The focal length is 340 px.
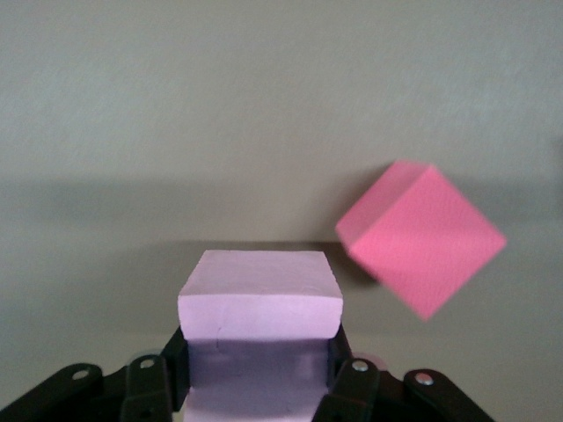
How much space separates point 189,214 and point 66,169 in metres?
0.088

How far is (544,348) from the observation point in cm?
25.1

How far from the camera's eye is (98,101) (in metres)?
0.219

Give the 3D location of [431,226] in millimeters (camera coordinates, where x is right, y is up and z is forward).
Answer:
(75, -6, 172)

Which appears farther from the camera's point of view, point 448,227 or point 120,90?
point 120,90

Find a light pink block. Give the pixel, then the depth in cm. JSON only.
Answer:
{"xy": [259, 308], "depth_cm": 12.6}

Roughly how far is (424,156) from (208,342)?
177 millimetres

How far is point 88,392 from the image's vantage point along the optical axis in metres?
0.101

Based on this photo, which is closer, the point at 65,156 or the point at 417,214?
the point at 417,214

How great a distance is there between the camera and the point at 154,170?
0.227m

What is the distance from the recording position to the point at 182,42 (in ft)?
0.695

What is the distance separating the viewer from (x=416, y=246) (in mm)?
174

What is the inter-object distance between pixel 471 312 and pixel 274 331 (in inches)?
7.24

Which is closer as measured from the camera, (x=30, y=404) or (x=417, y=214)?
(x=30, y=404)

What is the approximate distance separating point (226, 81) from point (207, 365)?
0.167 m

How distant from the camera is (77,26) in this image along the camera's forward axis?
210mm

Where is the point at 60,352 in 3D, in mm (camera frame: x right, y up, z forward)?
(-169, -104, 254)

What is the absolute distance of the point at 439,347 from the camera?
251 mm
